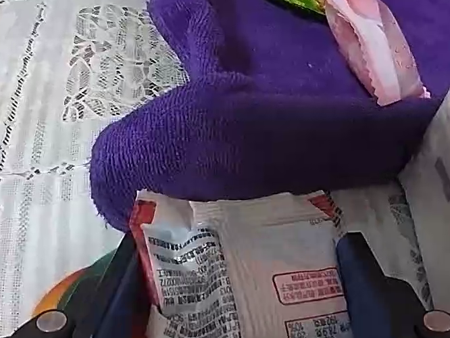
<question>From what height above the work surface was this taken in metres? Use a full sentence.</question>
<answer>The lens's height over the work surface is 0.122 metres.</answer>
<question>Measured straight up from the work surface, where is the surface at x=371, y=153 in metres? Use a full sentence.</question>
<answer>Measured up from the work surface, the surface at x=371, y=153 is at 0.016 metres.</answer>
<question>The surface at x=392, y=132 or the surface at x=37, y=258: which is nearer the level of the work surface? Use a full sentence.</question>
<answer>Of the surface at x=392, y=132 and the surface at x=37, y=258, the surface at x=37, y=258 is lower.</answer>
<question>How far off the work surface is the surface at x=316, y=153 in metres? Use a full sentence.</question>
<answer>Relative to the work surface, the height of the surface at x=316, y=153 is 0.019 metres.</answer>
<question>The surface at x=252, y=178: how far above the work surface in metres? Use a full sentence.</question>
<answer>The surface at x=252, y=178 is 0.016 metres above the work surface.</answer>
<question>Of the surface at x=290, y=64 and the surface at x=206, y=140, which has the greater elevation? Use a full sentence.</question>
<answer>Of the surface at x=290, y=64 and the surface at x=206, y=140, the surface at x=206, y=140 is higher.</answer>
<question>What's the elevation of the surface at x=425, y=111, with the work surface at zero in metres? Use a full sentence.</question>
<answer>The surface at x=425, y=111 is 0.033 metres above the work surface.</answer>
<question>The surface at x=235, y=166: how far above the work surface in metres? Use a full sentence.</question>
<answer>The surface at x=235, y=166 is 0.021 metres above the work surface.</answer>
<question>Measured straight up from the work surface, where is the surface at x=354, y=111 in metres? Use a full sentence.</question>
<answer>Relative to the work surface, the height of the surface at x=354, y=111 is 0.032 metres.</answer>
